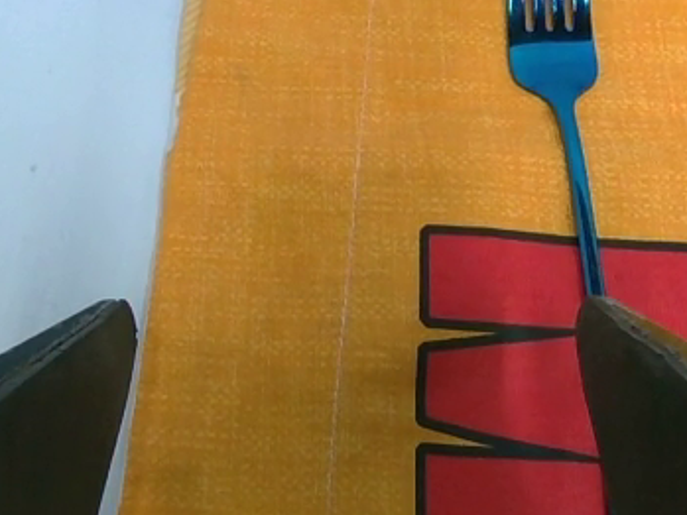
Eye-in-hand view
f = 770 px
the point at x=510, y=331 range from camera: 18.2 centimetres.
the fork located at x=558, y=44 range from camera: 20.7 centimetres.
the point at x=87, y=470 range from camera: 12.7 centimetres.
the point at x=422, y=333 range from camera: 18.2 centimetres.
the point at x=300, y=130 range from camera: 20.0 centimetres.
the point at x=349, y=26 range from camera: 21.2 centimetres.
